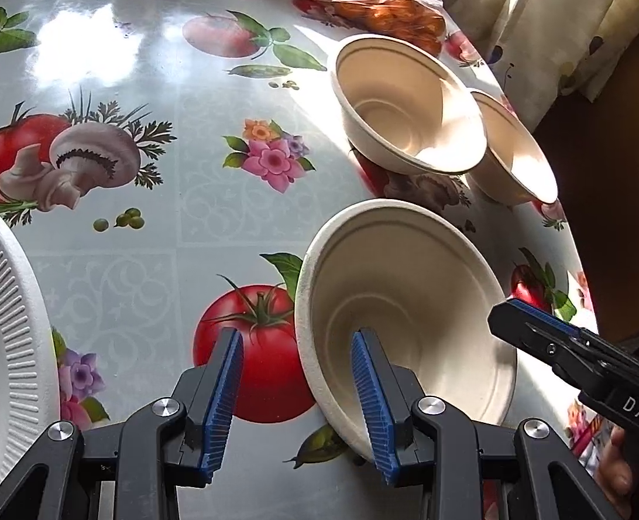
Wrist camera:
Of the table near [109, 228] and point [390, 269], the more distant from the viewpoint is point [390, 269].
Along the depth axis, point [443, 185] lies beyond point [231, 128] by 7 cm.
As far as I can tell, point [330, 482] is 15 cm from the camera.
